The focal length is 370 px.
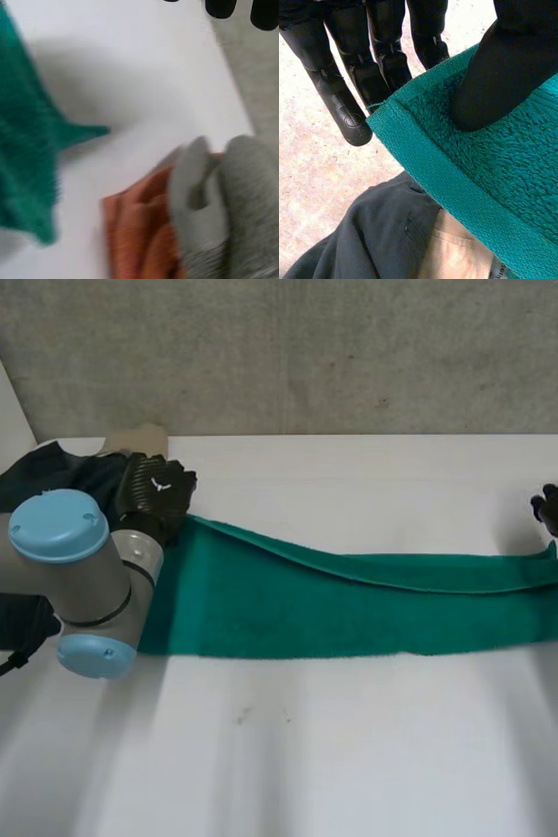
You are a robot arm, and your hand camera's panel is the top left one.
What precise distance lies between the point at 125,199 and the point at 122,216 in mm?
15

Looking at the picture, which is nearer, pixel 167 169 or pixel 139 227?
pixel 139 227

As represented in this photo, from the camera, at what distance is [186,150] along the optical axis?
29.5 centimetres

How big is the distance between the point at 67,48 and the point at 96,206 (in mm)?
114

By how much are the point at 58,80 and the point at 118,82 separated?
0.069 meters

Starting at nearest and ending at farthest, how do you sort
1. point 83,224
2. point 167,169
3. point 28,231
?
1. point 28,231
2. point 83,224
3. point 167,169

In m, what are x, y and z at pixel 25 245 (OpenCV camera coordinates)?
(-0.060, 0.055, 0.194)

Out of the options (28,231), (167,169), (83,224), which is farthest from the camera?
(167,169)

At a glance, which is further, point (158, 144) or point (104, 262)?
point (158, 144)

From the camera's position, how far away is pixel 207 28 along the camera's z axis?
54.9cm

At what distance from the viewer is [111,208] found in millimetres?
241

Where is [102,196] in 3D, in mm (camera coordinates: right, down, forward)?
(-25, 39, 252)

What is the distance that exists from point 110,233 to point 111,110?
0.321ft

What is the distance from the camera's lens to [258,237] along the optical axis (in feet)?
0.506

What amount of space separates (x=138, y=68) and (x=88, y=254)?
18.0 cm

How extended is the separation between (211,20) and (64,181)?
43.2 cm

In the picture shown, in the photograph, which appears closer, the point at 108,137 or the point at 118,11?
the point at 108,137

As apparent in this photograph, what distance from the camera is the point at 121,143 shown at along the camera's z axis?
28.6 cm

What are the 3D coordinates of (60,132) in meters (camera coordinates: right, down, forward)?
(-0.049, -0.004, 0.233)

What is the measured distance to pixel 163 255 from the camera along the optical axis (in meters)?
0.207

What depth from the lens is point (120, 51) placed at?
0.324 metres

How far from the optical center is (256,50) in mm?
554

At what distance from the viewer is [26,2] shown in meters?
0.247
